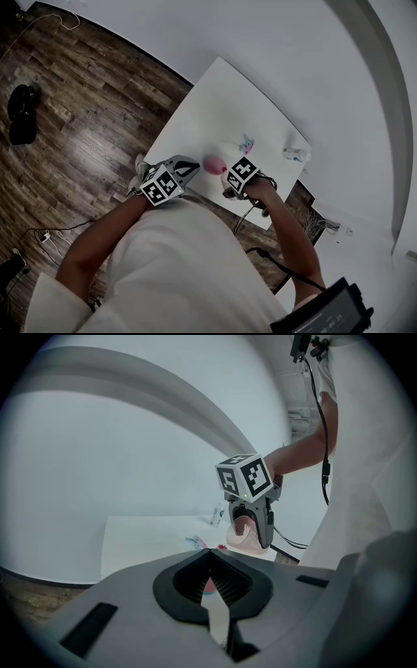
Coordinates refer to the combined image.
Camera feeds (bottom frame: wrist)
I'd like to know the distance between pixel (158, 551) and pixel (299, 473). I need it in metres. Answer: 2.98 m.
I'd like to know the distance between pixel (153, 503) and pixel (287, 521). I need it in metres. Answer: 2.68 m.
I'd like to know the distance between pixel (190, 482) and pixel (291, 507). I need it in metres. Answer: 2.45 m.
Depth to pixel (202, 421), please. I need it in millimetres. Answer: 569 mm.
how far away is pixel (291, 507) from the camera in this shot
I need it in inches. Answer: 77 in.
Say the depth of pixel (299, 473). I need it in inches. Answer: 74 in.
